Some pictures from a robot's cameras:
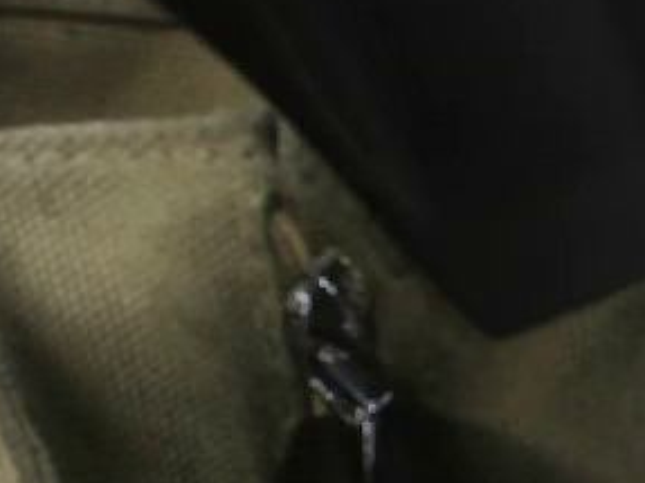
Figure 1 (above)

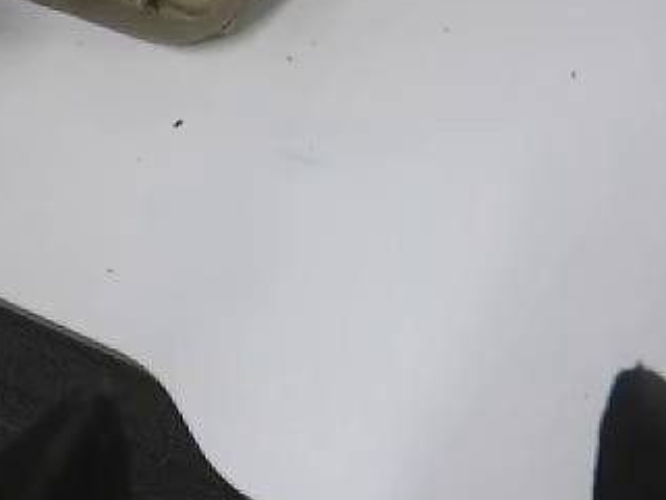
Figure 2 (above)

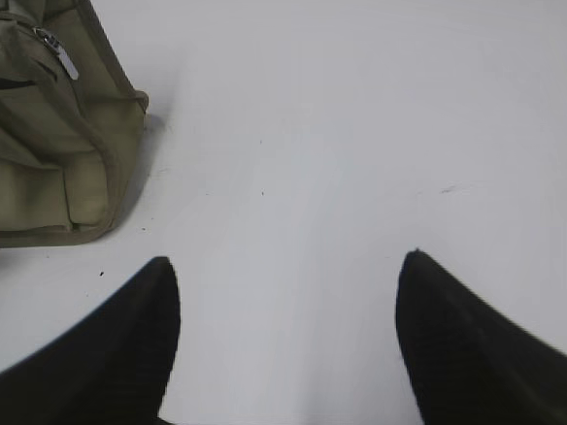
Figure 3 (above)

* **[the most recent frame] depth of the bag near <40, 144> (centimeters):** 33
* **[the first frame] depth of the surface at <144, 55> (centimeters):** 13
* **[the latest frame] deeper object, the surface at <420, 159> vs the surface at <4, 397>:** surface at <420, 159>
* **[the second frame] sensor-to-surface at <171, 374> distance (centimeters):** 33
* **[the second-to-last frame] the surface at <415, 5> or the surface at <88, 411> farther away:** surface at <415, 5>
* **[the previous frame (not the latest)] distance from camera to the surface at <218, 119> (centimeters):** 35
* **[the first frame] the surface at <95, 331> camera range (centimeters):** 11
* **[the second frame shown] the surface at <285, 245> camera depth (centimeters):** 34
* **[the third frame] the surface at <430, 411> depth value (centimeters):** 10
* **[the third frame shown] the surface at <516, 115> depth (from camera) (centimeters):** 41
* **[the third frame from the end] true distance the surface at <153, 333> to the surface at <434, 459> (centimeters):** 3
